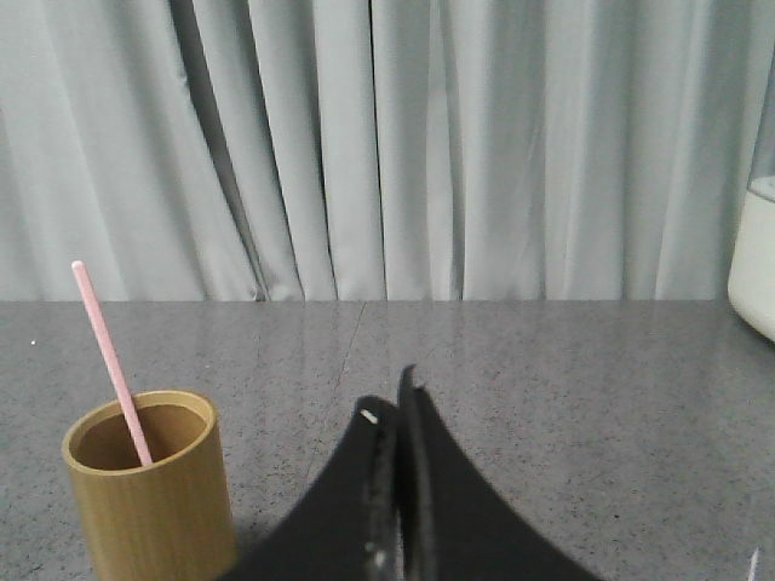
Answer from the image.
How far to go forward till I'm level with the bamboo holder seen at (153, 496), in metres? 0.150 m from the fingertips.
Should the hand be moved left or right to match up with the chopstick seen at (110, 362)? Going by the photo, left.
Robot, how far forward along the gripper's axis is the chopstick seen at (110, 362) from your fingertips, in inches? I'd say 8.6 in.
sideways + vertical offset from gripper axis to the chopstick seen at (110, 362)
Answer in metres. Go 0.167 m to the left and 0.103 m down.
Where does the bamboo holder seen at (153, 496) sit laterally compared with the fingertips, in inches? Around 4.8 in to the left.
